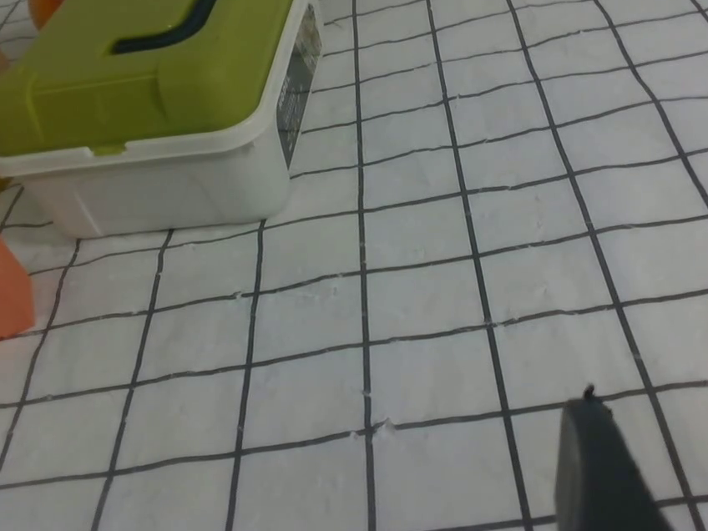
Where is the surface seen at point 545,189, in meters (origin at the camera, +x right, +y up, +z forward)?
(0.091, 0.036, 0.357)

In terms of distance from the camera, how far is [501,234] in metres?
0.343

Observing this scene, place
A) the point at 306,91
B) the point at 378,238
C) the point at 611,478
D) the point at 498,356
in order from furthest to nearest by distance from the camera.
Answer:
the point at 306,91, the point at 378,238, the point at 498,356, the point at 611,478

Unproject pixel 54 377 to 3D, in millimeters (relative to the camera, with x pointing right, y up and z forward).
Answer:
(-136, -51, 351)

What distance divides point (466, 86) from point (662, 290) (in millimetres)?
194

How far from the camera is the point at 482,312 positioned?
0.311 metres

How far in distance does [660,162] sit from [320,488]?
0.707 feet

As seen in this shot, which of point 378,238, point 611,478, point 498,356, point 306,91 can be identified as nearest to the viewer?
point 611,478

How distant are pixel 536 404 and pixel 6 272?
25.1cm

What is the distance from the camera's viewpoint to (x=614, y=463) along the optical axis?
0.086m

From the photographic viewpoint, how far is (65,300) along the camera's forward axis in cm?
39.2

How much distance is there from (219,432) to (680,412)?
0.172 m

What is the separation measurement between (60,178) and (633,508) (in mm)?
345

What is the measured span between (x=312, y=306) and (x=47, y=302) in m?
0.148

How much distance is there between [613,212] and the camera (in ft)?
1.095

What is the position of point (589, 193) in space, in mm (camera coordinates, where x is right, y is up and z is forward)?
(108, 33, 346)

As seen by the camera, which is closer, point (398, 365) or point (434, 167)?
point (398, 365)

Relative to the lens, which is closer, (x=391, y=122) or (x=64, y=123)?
(x=64, y=123)

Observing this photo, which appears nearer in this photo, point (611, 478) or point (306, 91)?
point (611, 478)

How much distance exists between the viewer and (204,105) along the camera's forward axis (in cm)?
33.3

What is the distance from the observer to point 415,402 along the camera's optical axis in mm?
287

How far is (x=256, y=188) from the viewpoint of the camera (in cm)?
37.4

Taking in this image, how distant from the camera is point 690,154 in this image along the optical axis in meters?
0.349
